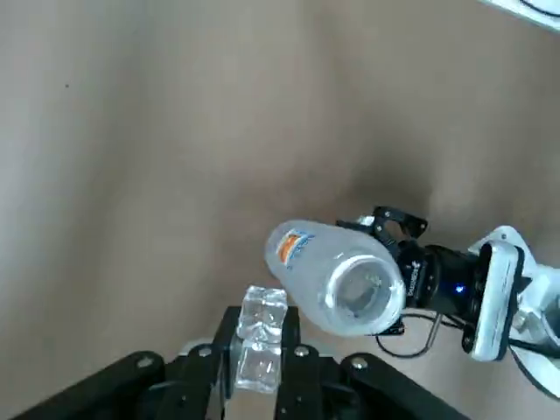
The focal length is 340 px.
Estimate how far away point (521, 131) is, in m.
0.549
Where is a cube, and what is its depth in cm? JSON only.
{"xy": [259, 337], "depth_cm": 13.8}
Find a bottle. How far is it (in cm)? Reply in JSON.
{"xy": [337, 278], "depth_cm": 25.1}
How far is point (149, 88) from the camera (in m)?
0.435
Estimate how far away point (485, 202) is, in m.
0.543
